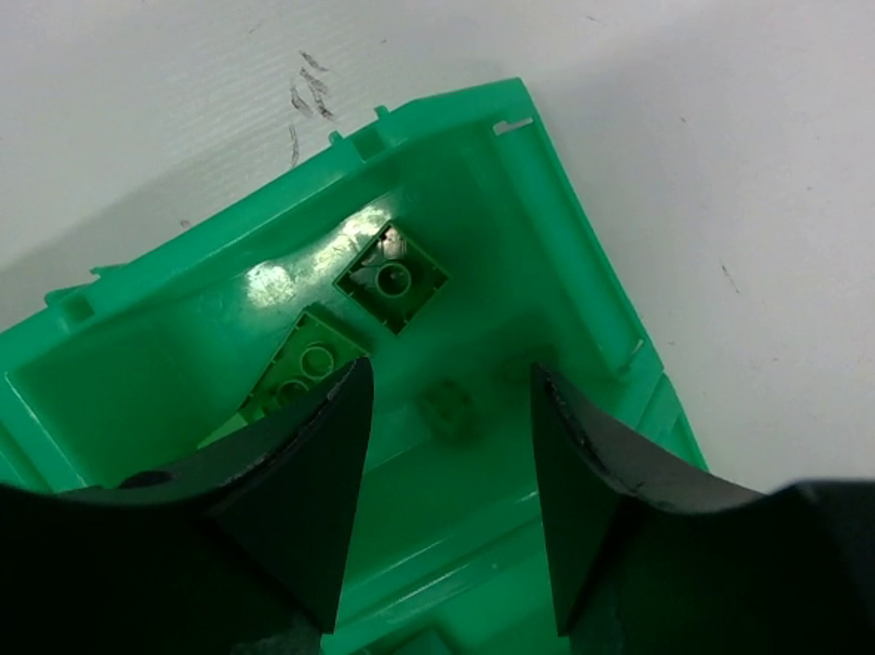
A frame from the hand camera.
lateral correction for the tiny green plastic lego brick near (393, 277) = Left
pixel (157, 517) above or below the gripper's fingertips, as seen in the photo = Below
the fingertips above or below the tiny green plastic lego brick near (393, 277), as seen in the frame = Below
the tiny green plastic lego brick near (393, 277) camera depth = 21.7 cm
